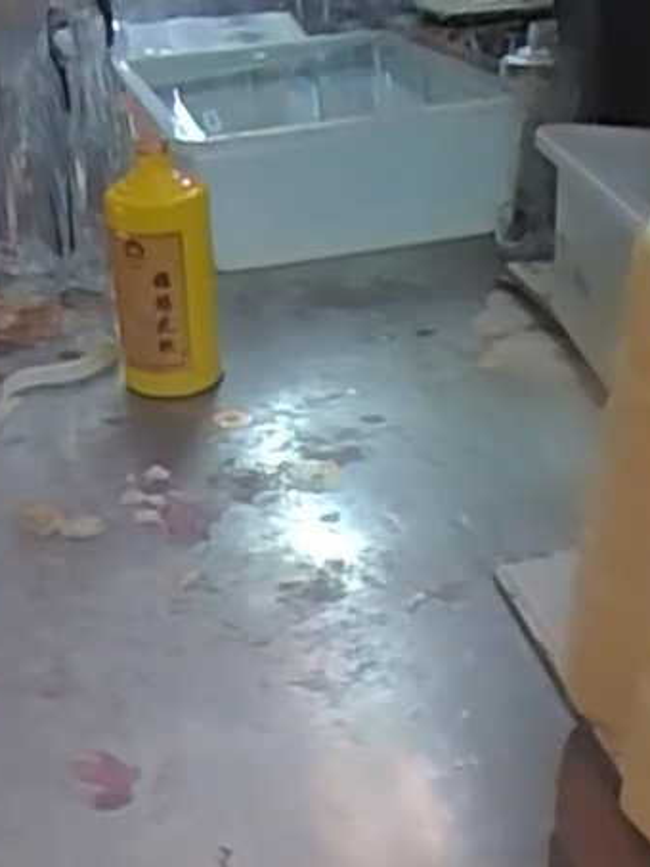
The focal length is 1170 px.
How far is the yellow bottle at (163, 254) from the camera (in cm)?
89.1
